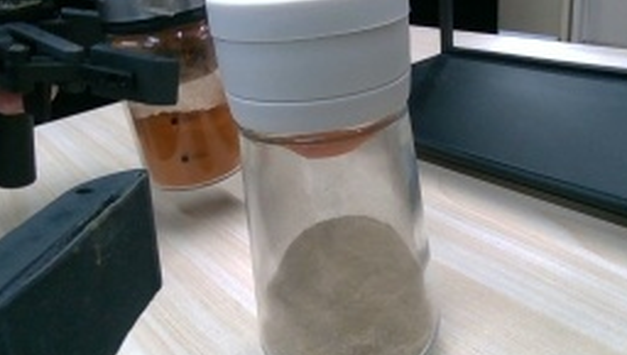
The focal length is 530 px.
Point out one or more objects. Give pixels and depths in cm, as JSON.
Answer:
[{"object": "white-capped jar", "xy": [336, 162], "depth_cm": 15.2}]

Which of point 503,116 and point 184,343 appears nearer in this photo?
point 184,343

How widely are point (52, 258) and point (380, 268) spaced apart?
119mm

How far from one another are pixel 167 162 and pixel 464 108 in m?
0.22

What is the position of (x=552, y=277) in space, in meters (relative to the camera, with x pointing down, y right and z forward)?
(0.046, 0.108, 0.235)

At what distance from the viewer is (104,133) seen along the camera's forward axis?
485mm

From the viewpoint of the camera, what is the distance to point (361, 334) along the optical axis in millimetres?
179

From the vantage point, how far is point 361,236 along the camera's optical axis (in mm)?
165

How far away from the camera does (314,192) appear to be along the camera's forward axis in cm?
15.7

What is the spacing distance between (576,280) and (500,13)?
1.77m

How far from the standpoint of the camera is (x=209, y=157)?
1.015 feet

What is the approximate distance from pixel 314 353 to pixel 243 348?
0.05m

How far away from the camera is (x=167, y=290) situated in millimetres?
268

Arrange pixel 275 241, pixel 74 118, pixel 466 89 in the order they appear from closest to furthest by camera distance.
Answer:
pixel 275 241, pixel 466 89, pixel 74 118

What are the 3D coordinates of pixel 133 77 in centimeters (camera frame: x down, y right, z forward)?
(-4.9, -8.7, 26.6)

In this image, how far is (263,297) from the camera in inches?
7.48

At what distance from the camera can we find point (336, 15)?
5.17 inches

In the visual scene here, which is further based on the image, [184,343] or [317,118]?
[184,343]
